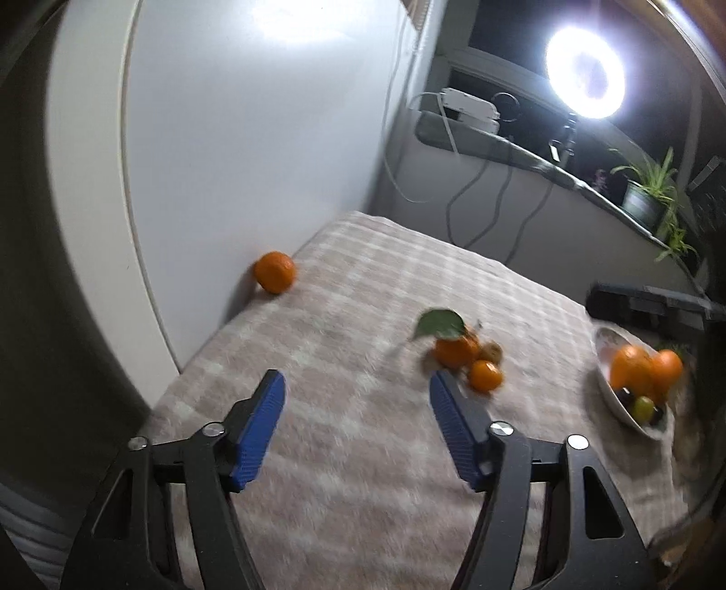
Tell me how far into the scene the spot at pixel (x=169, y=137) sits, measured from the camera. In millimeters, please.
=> 100 mm
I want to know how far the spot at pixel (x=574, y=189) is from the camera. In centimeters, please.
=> 48.5 cm
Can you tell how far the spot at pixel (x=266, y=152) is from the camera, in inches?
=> 7.5 in
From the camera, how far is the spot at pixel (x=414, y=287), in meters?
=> 0.296 m
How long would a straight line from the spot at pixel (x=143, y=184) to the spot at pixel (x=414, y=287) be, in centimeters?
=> 26.3 cm
